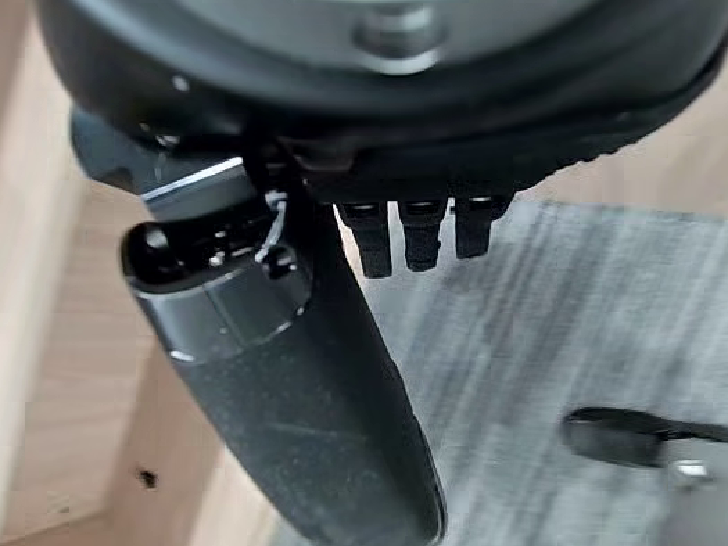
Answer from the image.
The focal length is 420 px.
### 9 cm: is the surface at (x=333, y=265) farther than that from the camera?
Nope

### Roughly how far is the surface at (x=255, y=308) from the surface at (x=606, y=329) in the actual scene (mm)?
Roughly 582 mm

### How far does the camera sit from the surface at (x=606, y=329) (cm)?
Roughly 53.3 cm

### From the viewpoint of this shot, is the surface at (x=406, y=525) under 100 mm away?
Yep

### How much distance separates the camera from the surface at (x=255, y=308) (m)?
Roughly 0.059 m

